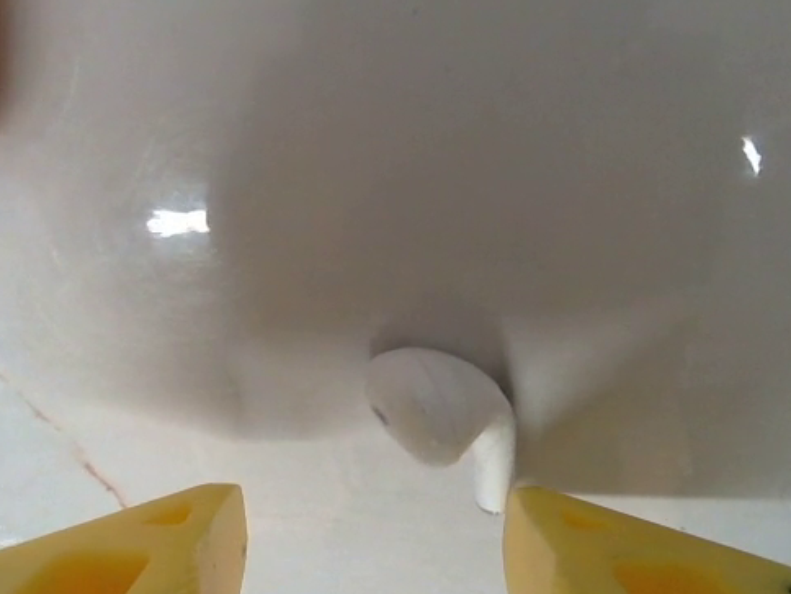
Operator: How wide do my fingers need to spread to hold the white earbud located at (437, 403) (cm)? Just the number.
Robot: 1.4
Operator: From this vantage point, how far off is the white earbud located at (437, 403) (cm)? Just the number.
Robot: 8.1
